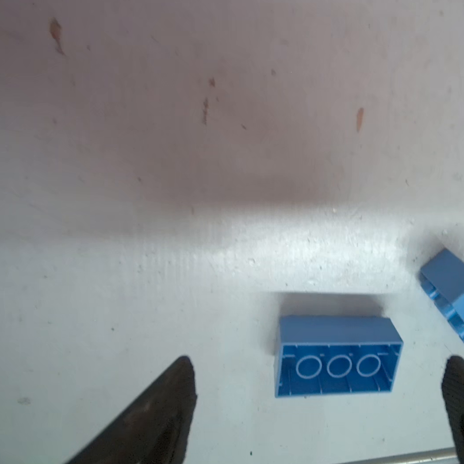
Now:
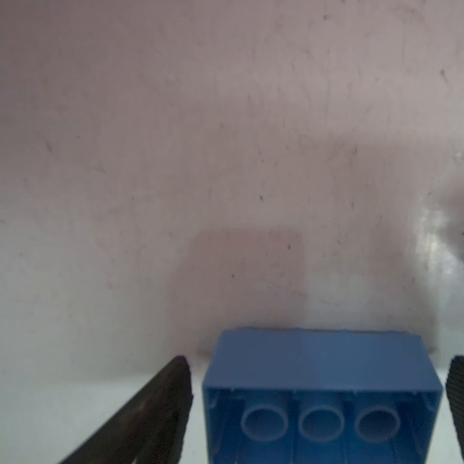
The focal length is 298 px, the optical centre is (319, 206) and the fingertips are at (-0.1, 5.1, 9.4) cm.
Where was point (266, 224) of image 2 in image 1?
[309, 255]
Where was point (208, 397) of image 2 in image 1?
[282, 351]
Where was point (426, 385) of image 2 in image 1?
[394, 341]
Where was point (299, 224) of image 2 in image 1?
[327, 255]
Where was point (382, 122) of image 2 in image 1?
[375, 203]
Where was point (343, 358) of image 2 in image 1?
[351, 330]
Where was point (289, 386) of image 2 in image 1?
[326, 343]
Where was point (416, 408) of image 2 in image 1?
[387, 356]
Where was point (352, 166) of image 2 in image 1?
[358, 225]
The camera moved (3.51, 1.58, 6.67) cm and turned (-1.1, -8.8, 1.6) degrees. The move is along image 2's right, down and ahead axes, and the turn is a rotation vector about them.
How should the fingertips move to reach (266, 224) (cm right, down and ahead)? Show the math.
Match in image 1: (309, 255)
Lens distortion: small
Corrected for the turn = (309, 255) rotated by (1.1, 8.8, -1.6) degrees = (356, 249)
Disparity in x = 356 − 266 = 90 px
Pixels from centre = 356 − 319 = 37 px
Depth = (focal length × move right − pixels from centre × move ahead) / disparity = (298 × 3.51 − 37 × 6.67) / 90 = (1045.98 − 246.79) / 90 = 799.19 / 90 = 8.9 cm
Right of the camera = (x − centre x) × depth / focal length = (266 − 319) × 8.9 / 298 = -1.6 cm
Down from the camera = (y − centre y) × depth / focal length = (224 − 206) × 8.9 / 298 = 0.5 cm
Offset = (right, down, depth) − fingertips = (-1.6, 0.5, 8.9) − (-0.1, 5.1, 9.4) = (-1.5, -4.6, -0.5) cm
Between the fingers? no
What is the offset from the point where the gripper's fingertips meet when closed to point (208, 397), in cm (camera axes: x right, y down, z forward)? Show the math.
Match in image 1: (282, 351)
Lens distortion: small
Corrected for the turn = (282, 351) rotated by (1.1, 8.8, -1.6) degrees = (332, 343)
Disparity in x = 332 − 208 = 124 px
Pixels from centre = 332 − 319 = 13 px
Depth = (focal length × move right − pixels from centre × move ahead) / disparity = (298 × 3.51 − 13 × 6.67) / 124 = (1045.98 − 86.71) / 124 = 959.27 / 124 = 7.7 cm
Right of the camera ≈ -2.9 cm
Down from the camera ≈ 4.7 cm
Offset = (right, down, depth) − fingertips = (-2.9, 4.7, 7.7) − (-0.1, 5.1, 9.4) = (-2.8, -0.4, -1.7) cm
Between the fingers? maybe
